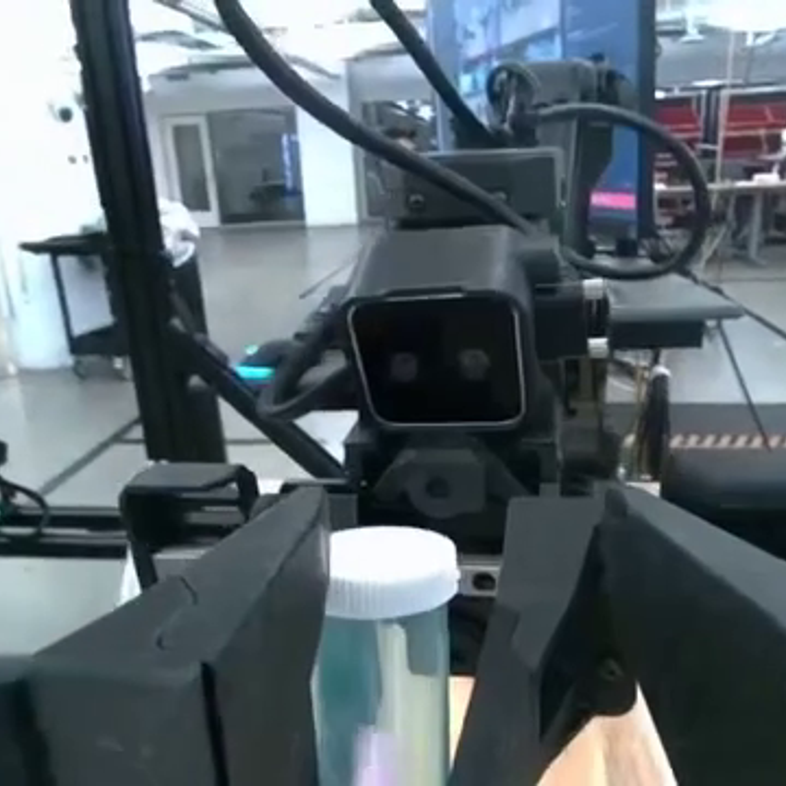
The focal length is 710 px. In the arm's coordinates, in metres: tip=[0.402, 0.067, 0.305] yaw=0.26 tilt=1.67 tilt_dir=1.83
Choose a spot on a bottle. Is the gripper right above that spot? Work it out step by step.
Bottle: at (391, 634)
Going straight down, the gripper lands at: (473, 572)
Offset right in the picture ~ -0.014 m
Offset up in the picture ~ -0.007 m
Picture right, in the arm's axes = (cos(yaw), sin(yaw)) = (cos(0.26), sin(0.26)) = (0.966, 0.257)
Picture up, in the arm's axes = (-sin(yaw), cos(yaw)) = (-0.257, 0.966)
Move = offset right * picture right + offset up * picture up = -0.014 * (0.966, 0.257) + (-0.007) * (-0.257, 0.966) = (-0.012, -0.010) m
New position = tip + move = (0.402, 0.067) + (-0.012, -0.010) = (0.390, 0.057) m
Length of the move = sqrt((-0.012)**2 + (-0.010)**2) = 0.016 m
Lined up (within 0.02 m)? 0.016 < 0.02, so yes
